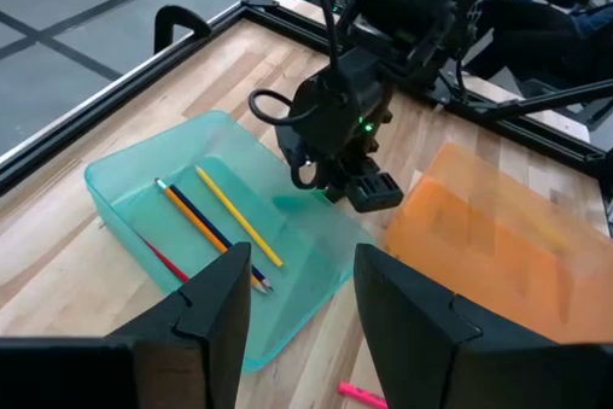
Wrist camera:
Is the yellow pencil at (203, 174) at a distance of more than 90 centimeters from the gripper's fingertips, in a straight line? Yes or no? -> no
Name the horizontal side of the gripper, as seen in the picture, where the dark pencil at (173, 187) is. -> left
